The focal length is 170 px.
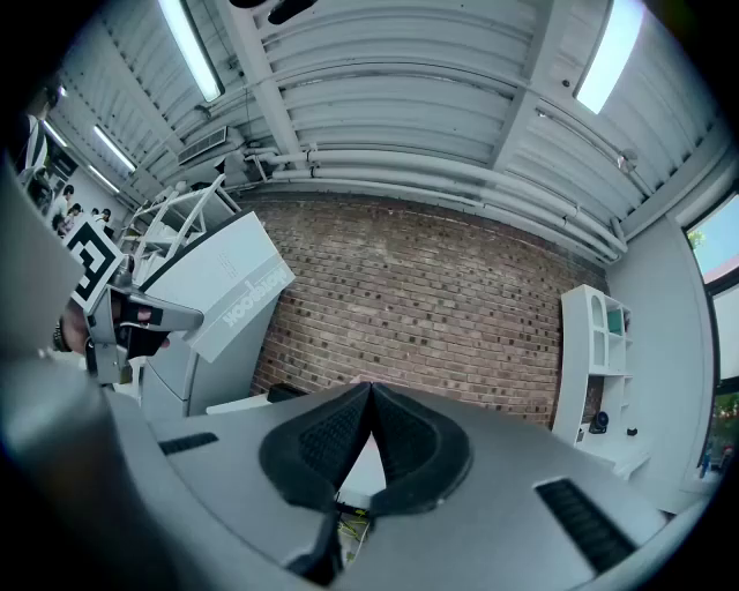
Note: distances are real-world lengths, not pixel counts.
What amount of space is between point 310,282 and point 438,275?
38.16 inches

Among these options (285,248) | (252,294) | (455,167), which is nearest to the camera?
(252,294)

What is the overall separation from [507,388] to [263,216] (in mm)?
2658

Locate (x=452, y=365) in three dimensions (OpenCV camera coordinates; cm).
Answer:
(52.9, 45.8, 102.7)

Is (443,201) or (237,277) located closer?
(237,277)

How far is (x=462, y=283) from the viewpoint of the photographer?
3.941 feet

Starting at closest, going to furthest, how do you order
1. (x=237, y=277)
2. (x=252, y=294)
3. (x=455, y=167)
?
(x=237, y=277), (x=252, y=294), (x=455, y=167)

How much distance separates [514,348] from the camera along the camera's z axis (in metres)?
1.01

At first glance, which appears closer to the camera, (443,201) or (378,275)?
(378,275)

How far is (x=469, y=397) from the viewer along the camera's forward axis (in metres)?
0.95

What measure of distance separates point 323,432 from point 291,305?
1.32m

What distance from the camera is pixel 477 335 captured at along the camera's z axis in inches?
42.25

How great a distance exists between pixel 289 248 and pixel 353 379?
1185 millimetres

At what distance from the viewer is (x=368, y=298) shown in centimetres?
121.6

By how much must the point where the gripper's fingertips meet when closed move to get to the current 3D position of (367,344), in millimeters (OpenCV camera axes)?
(-13, 272, 1007)

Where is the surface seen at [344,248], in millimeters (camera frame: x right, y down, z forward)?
(-211, -375, 1369)

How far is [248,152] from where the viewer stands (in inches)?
53.43

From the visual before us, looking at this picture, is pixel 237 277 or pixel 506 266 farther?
pixel 506 266

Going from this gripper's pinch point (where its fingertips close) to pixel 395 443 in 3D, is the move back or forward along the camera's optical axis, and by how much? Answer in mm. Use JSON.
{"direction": "back", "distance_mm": 30}

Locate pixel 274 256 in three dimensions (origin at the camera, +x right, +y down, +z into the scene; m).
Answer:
(-0.155, -0.062, 0.256)

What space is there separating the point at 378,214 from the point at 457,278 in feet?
2.88

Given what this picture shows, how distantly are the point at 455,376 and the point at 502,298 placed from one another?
69.4 cm

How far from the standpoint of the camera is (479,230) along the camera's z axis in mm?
1352

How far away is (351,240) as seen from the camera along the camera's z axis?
4.558 ft

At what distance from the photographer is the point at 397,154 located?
3.616 feet

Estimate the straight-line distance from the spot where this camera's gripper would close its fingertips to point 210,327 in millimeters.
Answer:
230

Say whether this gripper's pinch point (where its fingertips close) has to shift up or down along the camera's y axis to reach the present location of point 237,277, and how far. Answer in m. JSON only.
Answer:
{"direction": "up", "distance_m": 0.078}
